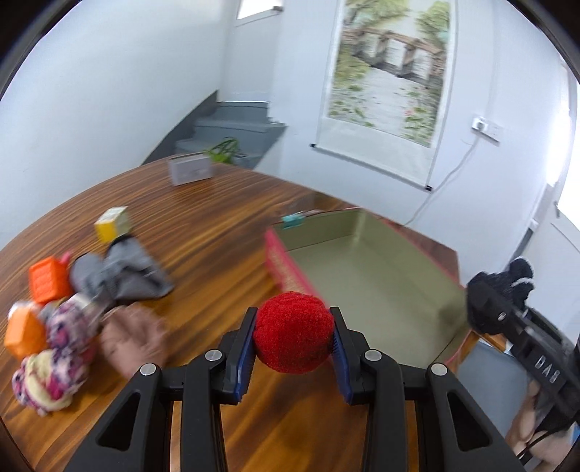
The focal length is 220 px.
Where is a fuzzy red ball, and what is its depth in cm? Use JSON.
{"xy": [294, 325], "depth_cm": 9.1}
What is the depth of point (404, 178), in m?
1.084
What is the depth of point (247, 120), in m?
1.620
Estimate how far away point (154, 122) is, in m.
1.353
